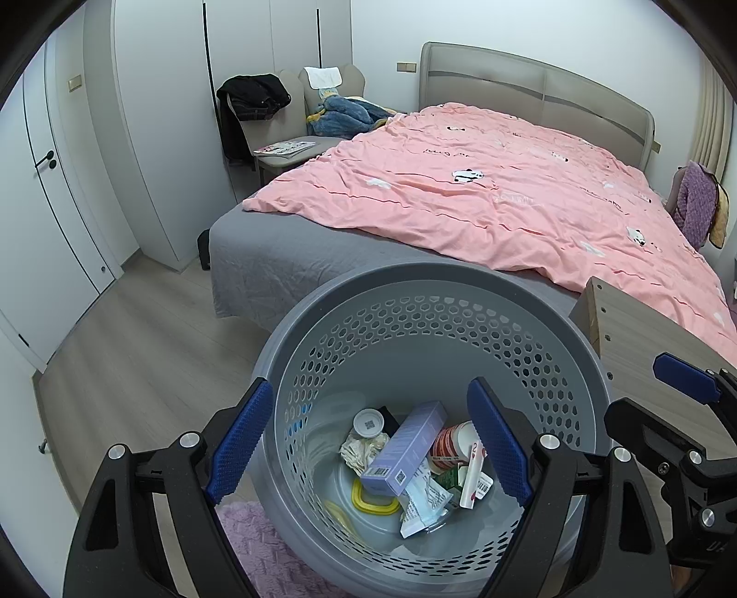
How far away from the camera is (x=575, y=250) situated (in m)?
0.47

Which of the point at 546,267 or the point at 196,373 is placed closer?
the point at 546,267

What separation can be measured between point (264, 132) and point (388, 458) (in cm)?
153.8

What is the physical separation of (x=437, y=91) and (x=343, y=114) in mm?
1025

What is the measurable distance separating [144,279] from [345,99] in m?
1.51

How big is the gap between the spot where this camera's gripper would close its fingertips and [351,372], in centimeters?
16.4

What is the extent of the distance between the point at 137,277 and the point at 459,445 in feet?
6.00

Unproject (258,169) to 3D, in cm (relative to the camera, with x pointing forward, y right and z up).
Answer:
(132.1, -61.0, 79.7)

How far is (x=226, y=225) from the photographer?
0.64m

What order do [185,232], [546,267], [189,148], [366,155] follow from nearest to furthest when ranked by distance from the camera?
[546,267]
[366,155]
[189,148]
[185,232]

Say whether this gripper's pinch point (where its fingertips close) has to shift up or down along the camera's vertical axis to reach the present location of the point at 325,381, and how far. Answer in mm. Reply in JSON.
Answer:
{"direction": "down", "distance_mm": 27}

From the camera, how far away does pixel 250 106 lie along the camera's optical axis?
1.03 metres

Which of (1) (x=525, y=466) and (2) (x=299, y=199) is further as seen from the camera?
(2) (x=299, y=199)

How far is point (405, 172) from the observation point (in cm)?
70.9

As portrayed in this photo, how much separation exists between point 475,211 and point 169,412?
1122mm

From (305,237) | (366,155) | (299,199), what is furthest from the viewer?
(366,155)

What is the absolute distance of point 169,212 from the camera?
108.5cm

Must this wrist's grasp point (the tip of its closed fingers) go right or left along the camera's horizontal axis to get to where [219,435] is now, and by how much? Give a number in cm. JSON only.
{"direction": "left", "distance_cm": 4.8}

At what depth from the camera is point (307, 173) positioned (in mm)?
714

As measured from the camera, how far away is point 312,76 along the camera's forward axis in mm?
1333

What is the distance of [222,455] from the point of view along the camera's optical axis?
2.70 inches

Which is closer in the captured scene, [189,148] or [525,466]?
[525,466]

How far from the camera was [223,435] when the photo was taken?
0.248ft

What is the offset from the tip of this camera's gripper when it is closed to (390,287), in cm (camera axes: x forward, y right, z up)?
(11.8, 1.8, 5.8)

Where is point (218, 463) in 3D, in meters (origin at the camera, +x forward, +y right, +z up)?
(0.065, -0.044, -0.043)

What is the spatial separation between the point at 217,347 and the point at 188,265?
2.154 feet

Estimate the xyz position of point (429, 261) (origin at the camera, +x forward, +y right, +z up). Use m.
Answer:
(0.244, 0.053, 0.047)
